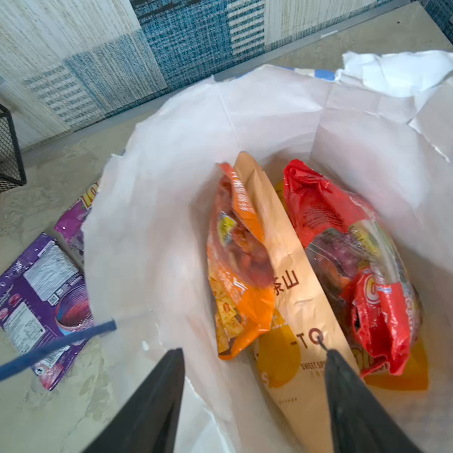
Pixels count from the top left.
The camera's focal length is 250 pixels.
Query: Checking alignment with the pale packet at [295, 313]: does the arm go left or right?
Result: right
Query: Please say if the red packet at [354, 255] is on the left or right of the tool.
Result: right
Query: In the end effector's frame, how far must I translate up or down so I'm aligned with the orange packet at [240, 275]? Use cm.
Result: down 3.9 centimetres
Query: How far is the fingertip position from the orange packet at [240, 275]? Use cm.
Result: around 10.7 centimetres
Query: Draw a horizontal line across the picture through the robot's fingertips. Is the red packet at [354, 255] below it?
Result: no
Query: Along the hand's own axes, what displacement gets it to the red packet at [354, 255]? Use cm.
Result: right 8.0 centimetres / down 2.1 centimetres / forward 9.7 centimetres
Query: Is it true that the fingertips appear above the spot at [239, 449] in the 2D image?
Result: yes
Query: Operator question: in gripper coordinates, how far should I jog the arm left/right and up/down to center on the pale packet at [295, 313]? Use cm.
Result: right 4.1 centimetres / down 8.3 centimetres
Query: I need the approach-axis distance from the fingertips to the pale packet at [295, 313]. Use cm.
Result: around 10.4 centimetres
